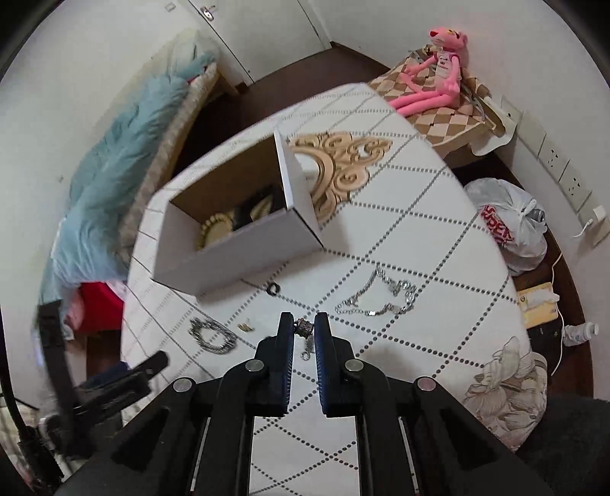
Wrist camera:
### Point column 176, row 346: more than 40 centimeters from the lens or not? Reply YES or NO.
NO

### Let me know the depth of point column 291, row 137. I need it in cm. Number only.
33.0

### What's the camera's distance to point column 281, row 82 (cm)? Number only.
155.0

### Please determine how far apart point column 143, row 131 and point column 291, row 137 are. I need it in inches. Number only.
28.5

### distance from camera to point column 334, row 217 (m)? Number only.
0.236

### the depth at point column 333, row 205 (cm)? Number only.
24.3

